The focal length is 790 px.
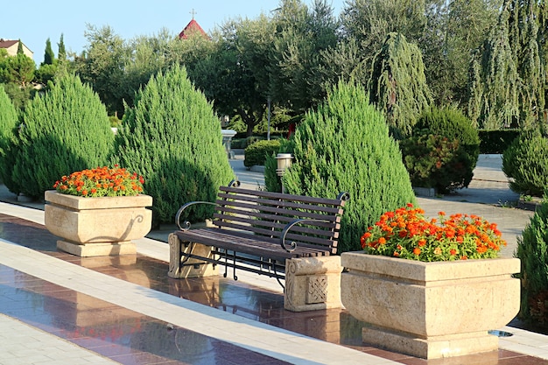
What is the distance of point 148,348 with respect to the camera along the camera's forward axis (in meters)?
5.83

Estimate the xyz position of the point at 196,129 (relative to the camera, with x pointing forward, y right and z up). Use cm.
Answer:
(1343, -131, 89)

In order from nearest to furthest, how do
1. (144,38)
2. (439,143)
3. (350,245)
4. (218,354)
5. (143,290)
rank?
(218,354) → (143,290) → (350,245) → (439,143) → (144,38)

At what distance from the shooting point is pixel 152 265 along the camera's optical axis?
9.59 m

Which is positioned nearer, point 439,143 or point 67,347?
point 67,347

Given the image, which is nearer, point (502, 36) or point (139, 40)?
point (502, 36)

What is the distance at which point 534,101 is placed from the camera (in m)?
25.4

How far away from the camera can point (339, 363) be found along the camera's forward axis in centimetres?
543

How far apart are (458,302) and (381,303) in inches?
21.7

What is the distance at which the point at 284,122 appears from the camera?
54.5 meters

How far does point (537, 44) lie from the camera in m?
24.8

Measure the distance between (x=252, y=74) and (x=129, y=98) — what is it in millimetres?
9292

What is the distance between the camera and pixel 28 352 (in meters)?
5.63

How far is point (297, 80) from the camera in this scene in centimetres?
3816

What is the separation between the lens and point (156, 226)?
13633mm

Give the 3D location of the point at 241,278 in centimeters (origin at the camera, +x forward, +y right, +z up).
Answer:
(877, -36, -107)

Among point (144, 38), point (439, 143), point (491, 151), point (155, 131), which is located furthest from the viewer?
point (144, 38)

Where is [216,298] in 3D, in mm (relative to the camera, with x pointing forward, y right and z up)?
(7730, -560, -1128)

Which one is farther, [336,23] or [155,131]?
[336,23]

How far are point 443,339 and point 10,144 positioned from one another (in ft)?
47.7

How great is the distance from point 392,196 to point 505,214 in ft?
28.0

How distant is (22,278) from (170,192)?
4679 millimetres

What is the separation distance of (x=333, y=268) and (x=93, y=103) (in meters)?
10.6
